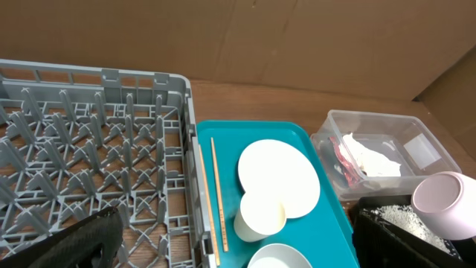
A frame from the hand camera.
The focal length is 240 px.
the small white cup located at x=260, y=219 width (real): 74 mm
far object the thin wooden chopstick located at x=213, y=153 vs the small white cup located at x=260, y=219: the thin wooden chopstick
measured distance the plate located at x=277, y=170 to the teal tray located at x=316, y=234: 150 mm
